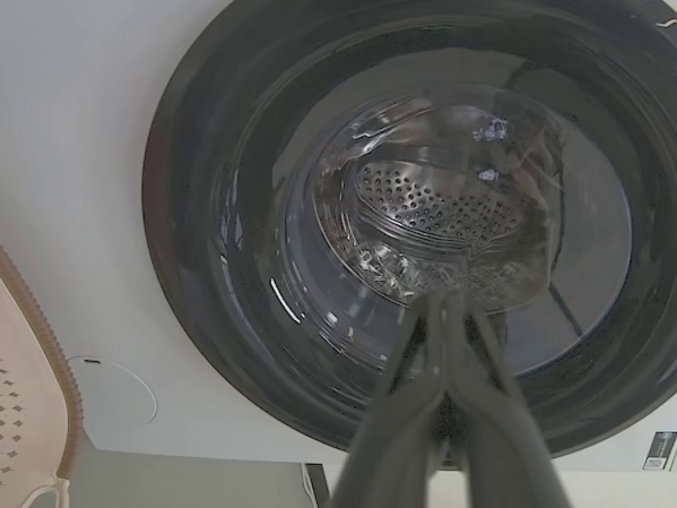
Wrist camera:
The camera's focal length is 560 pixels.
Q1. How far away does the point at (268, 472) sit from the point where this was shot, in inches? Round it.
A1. Estimated at 49 inches.

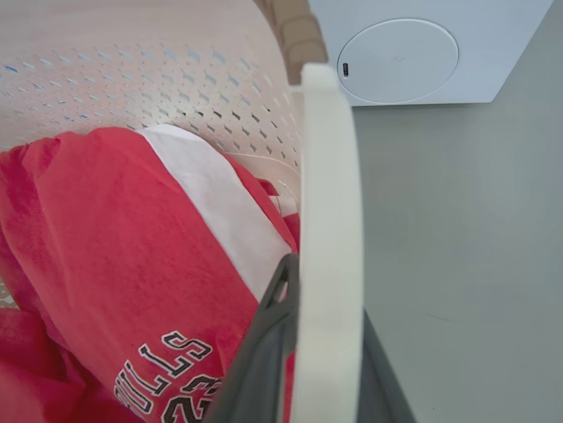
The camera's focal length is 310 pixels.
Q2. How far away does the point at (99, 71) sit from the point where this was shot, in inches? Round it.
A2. Estimated at 6 inches.

